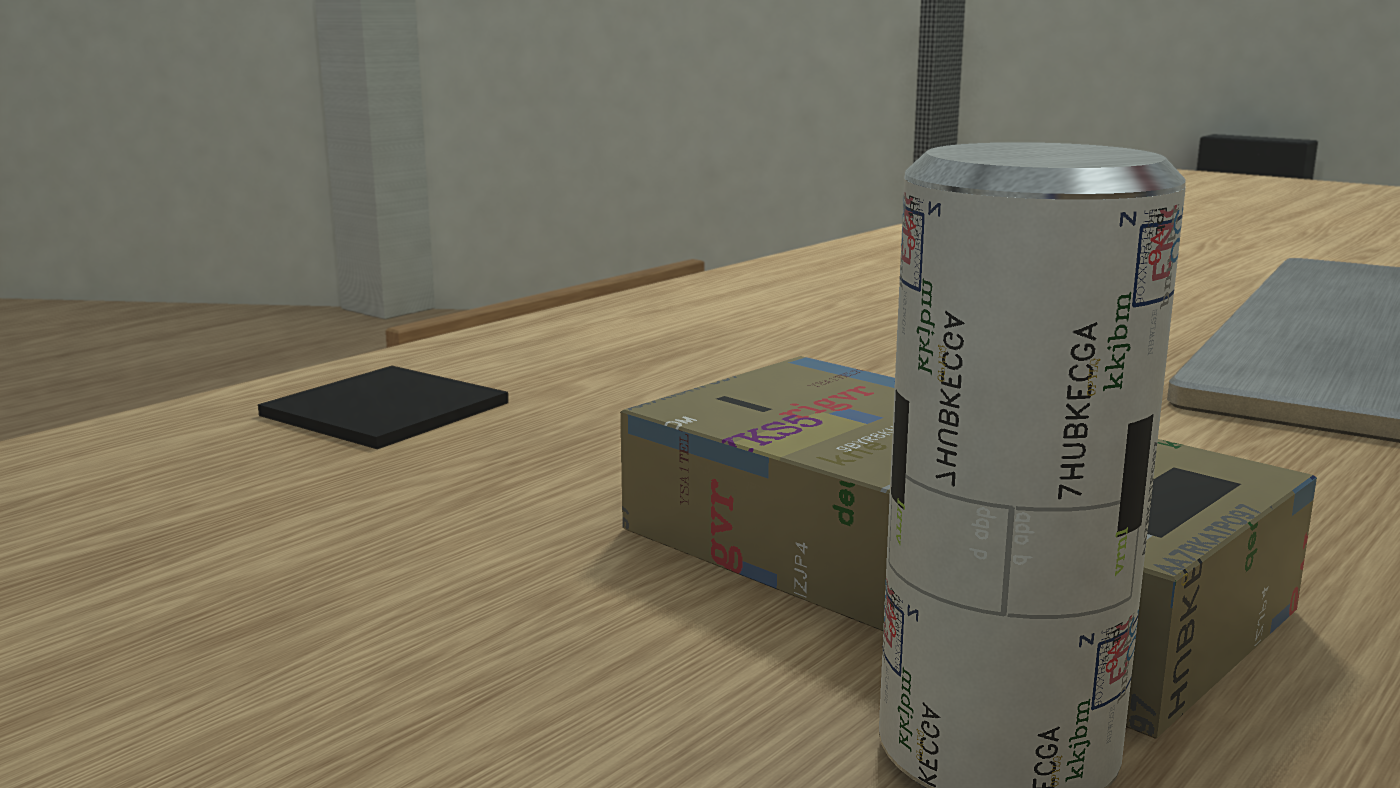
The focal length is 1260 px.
Q1. Measure the straight-line distance from the tile near (383,406) to point (346,175). (in inches) Answer in JSON.
A1. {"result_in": 125.0}

Q2. Tell which is farther away: the can near (1023,457) or the tile near (383,406). Answer in JSON.
A2. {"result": "tile"}

Q3. What depth does the camera see point (910,535) at (inches)? Answer in JSON.
A3. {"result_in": 10.1}

Q4. Point (872,166) — depth (inches)? Answer in JSON.
A4. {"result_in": 135.2}

Q5. how far away is point (872,166) from point (827,126)
(in inches) Answer in JSON.
A5. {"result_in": 6.4}

Q6. How far does the can near (1023,457) sit from point (1270,58) (inches)? Answer in JSON.
A6. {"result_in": 135.3}

Q7. Point (922,559) or point (827,126): which one is nearer the camera? Answer in JSON.
A7. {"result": "point (922,559)"}

Q8. Along the viewing direction, how far away is point (346,175) (inches)? Answer in JSON.
A8. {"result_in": 138.4}

